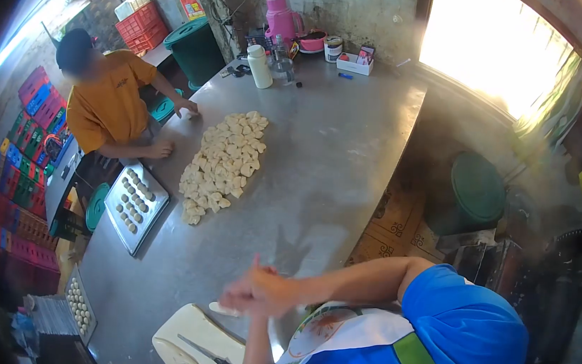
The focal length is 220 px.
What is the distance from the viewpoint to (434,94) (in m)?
1.01

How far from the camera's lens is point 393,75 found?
1014 millimetres

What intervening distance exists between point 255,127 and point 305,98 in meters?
0.30

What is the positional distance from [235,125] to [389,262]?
0.75 m

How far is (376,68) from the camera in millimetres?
1026

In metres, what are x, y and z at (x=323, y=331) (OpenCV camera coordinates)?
(0.051, 0.246, 0.296)

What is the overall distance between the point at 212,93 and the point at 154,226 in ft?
2.65

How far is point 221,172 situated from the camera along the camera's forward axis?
79.2cm

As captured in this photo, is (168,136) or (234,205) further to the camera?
(168,136)

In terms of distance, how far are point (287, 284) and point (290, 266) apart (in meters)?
0.39

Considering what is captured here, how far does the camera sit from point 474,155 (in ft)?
3.19

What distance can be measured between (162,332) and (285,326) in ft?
1.62

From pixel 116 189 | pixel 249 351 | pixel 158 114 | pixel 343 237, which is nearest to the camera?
pixel 249 351

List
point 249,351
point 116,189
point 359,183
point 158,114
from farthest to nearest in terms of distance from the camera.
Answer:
point 158,114, point 116,189, point 359,183, point 249,351

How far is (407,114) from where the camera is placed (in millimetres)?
879

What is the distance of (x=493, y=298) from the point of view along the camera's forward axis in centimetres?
13.5

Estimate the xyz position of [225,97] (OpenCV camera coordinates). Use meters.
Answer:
(-0.377, -0.479, 1.138)

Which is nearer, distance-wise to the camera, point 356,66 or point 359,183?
point 359,183

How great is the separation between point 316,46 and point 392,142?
0.70 m

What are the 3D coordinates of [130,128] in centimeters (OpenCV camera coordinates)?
(-87.9, -29.7, 92.7)

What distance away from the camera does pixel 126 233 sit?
30.94 inches

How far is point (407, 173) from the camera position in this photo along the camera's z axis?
4.466 feet

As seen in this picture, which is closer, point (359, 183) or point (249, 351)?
point (249, 351)
